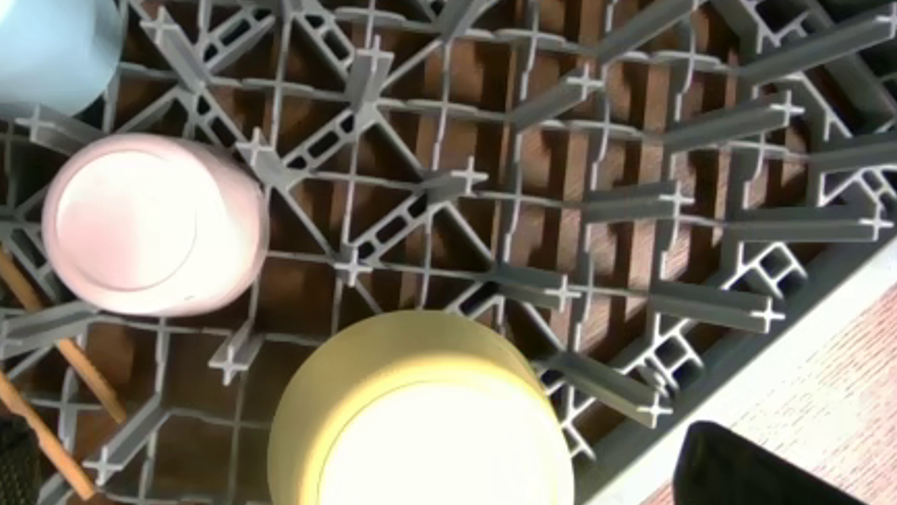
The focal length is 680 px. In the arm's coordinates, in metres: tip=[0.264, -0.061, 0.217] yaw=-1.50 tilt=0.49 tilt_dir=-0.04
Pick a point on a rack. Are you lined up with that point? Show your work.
Rack: pixel (630, 147)
Where the gripper would land: (326, 309)
Gap right in the image ≈ 0.150 m
Gap up in the image ≈ 0.080 m
Image right, in the arm's axes = (cos(yaw), sin(yaw)) = (cos(-1.50), sin(-1.50)) = (0.071, -0.997)
Image up, in the arm's axes = (-sin(yaw), cos(yaw)) = (0.997, 0.071)
Move = gap right * image right + gap up * image up = 0.150 * (0.071, -0.997) + 0.080 * (0.997, 0.071) = (0.090, -0.144) m
New position = tip + move = (0.264, -0.061) + (0.090, -0.144) = (0.354, -0.205) m
Distance to move = sqrt(0.090^2 + (-0.144)^2) = 0.170 m
Lined up (within 0.02 m)? 0.170 >= 0.02, so no
